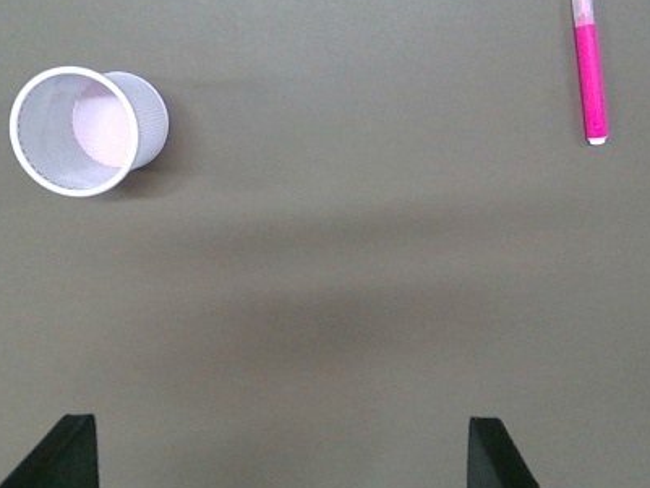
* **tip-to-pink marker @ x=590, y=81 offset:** Right by 0.223 m / up by 0.122 m / forward by 0.350 m
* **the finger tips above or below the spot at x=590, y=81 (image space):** Below
